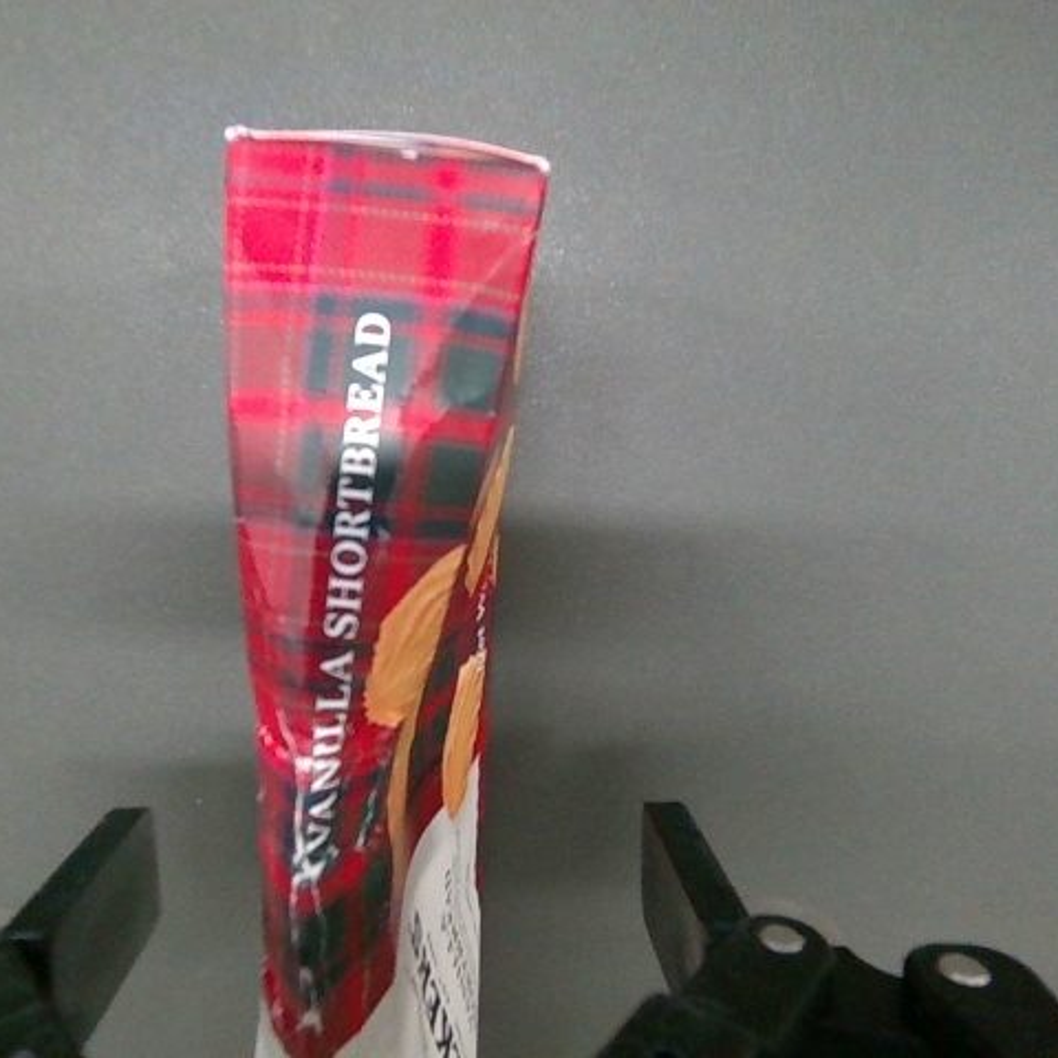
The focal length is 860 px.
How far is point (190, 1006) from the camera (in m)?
0.24
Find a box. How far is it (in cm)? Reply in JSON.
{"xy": [389, 574], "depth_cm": 11.1}
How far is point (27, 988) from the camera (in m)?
0.09
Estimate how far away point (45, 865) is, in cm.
23.2
